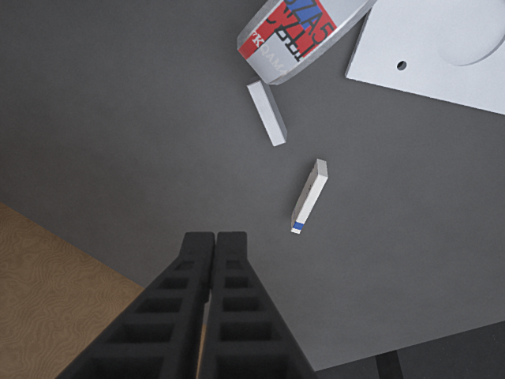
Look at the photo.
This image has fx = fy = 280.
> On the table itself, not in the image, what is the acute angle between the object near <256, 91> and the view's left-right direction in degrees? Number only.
65
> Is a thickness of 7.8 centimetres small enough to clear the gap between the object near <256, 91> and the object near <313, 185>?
No.
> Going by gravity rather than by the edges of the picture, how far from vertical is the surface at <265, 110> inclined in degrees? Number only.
90
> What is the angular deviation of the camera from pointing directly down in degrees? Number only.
36
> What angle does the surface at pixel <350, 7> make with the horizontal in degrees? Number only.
21
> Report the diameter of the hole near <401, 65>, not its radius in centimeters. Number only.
0.6
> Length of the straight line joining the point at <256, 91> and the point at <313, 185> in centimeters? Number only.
9.3
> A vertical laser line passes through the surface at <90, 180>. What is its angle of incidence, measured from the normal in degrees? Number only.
0
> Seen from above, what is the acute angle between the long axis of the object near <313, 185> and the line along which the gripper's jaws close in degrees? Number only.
76
